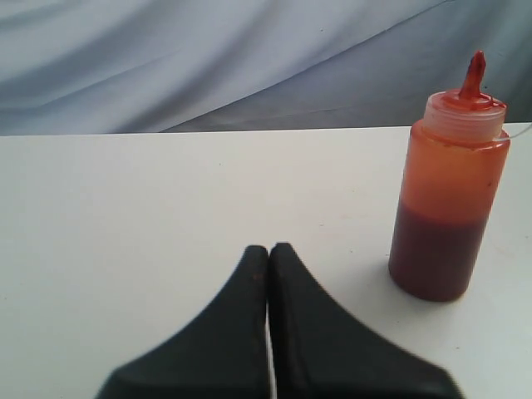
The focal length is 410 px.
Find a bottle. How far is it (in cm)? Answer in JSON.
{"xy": [457, 149], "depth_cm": 29.3}
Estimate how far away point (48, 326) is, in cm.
35.2
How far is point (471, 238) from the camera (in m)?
0.326
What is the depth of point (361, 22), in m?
1.061
